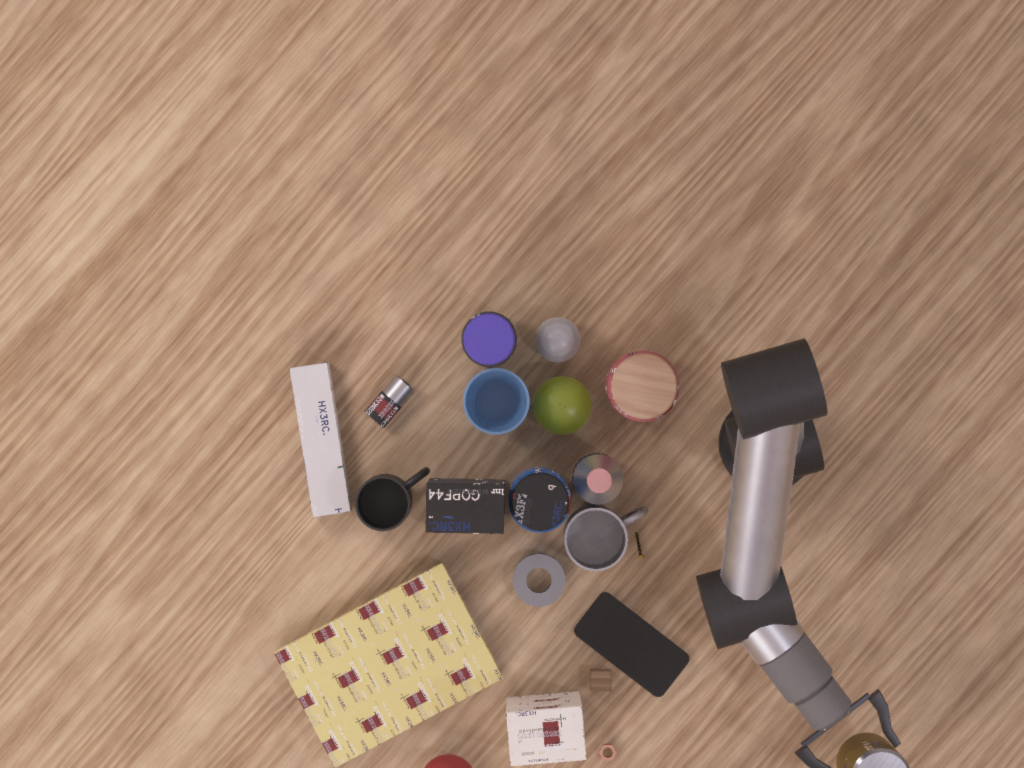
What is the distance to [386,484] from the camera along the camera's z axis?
374.4 centimetres

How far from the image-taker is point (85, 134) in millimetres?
3747

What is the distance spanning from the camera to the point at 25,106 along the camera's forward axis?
12.292 feet

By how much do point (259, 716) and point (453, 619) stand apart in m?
0.279

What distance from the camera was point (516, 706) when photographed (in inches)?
143.03

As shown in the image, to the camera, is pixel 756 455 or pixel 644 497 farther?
pixel 644 497

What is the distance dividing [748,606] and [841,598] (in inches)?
10.12

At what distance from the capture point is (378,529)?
3.660 m

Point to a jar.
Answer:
(489, 339)

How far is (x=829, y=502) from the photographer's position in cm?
374.8

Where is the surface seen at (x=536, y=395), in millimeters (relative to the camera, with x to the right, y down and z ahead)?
(31, 14, 3701)

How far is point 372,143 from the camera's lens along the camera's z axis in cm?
374.7

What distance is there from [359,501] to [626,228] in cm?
48.2

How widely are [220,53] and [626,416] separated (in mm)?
695

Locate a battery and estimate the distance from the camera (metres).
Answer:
(389, 401), 3.714 metres

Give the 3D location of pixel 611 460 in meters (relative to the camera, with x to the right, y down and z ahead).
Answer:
(0.123, 0.094, 3.649)

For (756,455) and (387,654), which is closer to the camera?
(756,455)

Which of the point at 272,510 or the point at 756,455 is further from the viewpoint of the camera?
the point at 272,510

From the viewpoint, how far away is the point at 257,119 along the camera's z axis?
3747 mm
